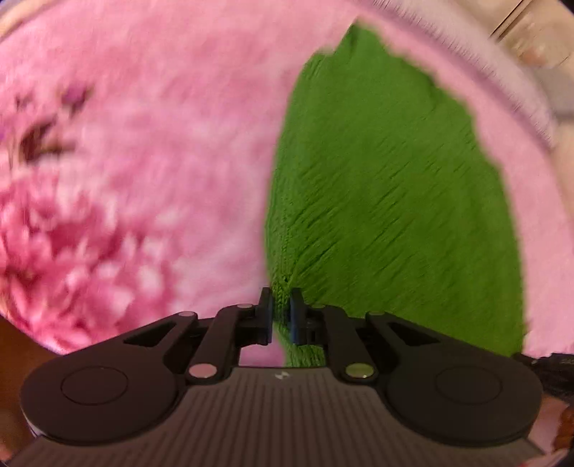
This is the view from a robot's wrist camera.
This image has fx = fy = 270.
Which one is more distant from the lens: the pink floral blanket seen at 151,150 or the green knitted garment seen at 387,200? the green knitted garment
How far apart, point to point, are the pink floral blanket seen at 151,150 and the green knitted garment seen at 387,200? 0.202 meters
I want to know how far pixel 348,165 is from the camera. 0.217 meters
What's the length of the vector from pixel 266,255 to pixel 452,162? 0.284 meters
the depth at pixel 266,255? 0.180 meters
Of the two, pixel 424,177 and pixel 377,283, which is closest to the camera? pixel 377,283
